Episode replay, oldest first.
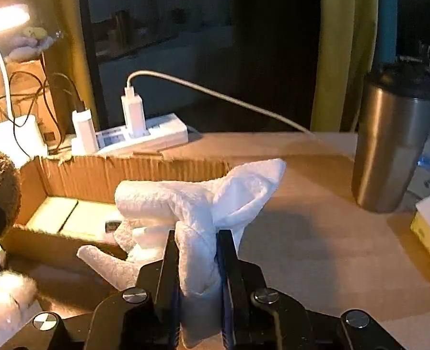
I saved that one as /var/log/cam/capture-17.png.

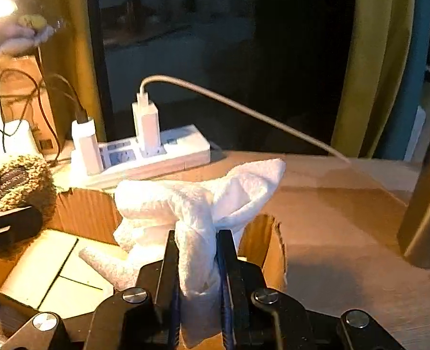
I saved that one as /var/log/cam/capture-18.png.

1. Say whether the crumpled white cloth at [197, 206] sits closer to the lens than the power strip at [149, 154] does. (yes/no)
Yes.
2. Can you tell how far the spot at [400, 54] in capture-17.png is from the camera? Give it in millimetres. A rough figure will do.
1061 mm.
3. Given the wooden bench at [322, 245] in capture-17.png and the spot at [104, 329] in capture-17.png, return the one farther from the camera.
The wooden bench at [322, 245] in capture-17.png.
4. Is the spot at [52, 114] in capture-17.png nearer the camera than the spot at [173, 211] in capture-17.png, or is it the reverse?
The spot at [173, 211] in capture-17.png.
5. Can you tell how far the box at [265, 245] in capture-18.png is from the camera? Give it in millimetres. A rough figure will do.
256 mm.
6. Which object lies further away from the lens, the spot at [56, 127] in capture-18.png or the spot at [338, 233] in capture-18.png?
The spot at [56, 127] in capture-18.png.
